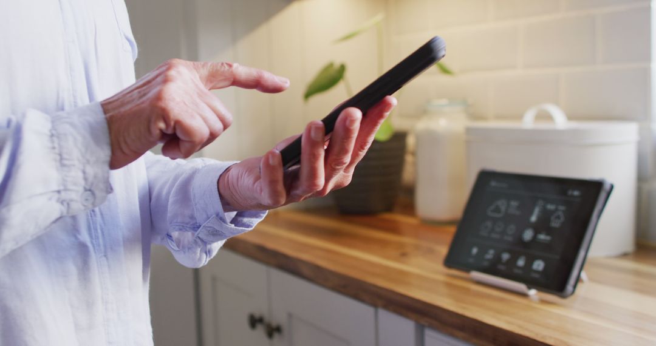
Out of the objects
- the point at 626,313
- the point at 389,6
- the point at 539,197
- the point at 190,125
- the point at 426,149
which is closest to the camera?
the point at 190,125

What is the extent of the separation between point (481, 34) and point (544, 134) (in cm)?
43

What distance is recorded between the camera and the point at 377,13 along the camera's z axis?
1.60m

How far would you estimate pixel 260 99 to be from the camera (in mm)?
1444

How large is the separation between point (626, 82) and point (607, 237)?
0.98 ft

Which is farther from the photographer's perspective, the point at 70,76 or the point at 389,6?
the point at 389,6

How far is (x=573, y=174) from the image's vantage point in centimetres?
99

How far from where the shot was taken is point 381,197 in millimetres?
1410

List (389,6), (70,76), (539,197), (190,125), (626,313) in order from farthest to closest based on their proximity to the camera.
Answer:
(389,6) → (539,197) → (626,313) → (70,76) → (190,125)

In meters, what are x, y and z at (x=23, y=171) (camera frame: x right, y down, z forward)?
(-0.23, 0.00, 0.47)

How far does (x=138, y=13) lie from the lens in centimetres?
128

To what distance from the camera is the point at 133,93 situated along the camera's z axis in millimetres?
506

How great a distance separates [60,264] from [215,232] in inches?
6.4

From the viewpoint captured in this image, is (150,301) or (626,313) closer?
(626,313)

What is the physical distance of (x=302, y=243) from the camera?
115 centimetres

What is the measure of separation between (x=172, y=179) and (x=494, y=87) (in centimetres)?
84

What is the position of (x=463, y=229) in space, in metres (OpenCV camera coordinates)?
(0.22, 0.09, 0.98)

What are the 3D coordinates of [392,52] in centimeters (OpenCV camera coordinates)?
(17, -32, 161)

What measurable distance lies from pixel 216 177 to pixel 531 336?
39 cm

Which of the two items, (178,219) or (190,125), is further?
(178,219)

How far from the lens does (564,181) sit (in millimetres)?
912

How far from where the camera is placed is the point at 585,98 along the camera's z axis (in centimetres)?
118

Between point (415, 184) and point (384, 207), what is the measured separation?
122mm
